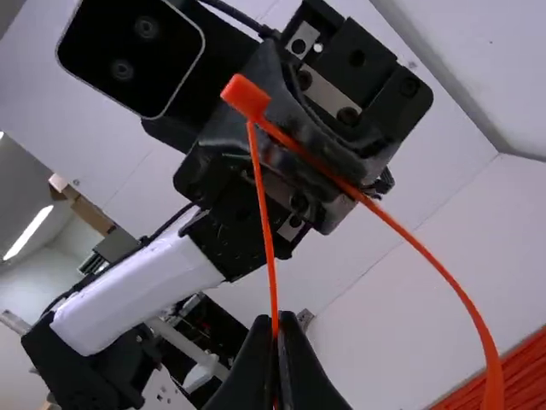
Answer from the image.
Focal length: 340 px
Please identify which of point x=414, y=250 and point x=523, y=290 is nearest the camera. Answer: Point x=523, y=290.
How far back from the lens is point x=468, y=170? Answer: About 79.9 cm.
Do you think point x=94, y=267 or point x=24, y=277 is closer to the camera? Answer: Point x=24, y=277.
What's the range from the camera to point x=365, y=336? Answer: About 70.9 cm.
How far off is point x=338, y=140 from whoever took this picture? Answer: About 7.0 cm.
